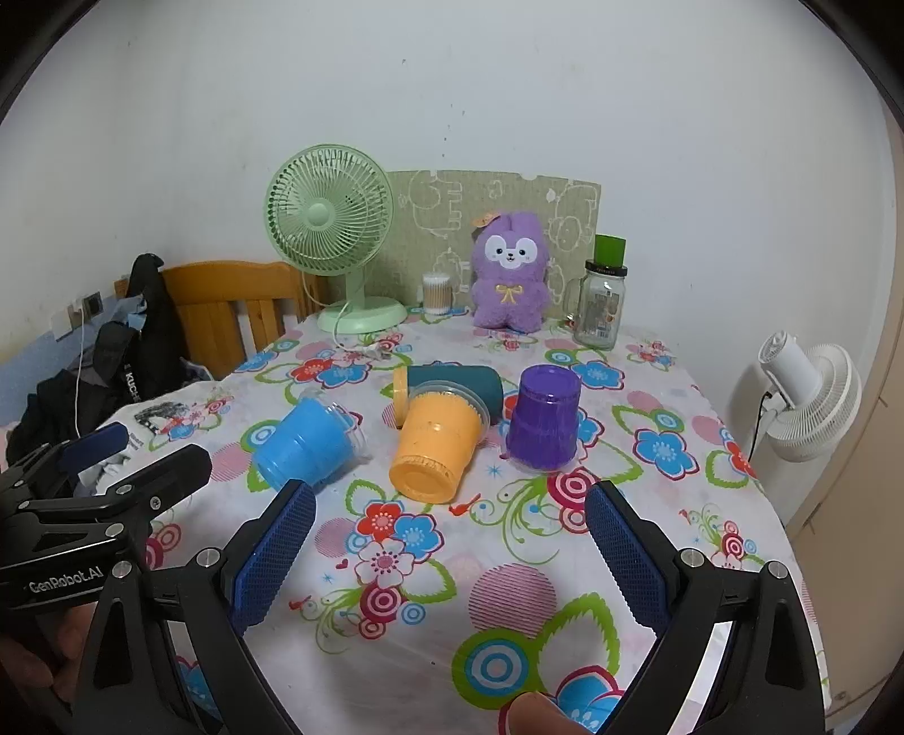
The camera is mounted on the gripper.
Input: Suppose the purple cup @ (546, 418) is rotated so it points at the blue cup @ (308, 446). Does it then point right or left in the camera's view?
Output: left
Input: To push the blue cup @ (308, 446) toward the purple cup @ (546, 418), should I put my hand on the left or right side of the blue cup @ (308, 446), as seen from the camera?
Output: left
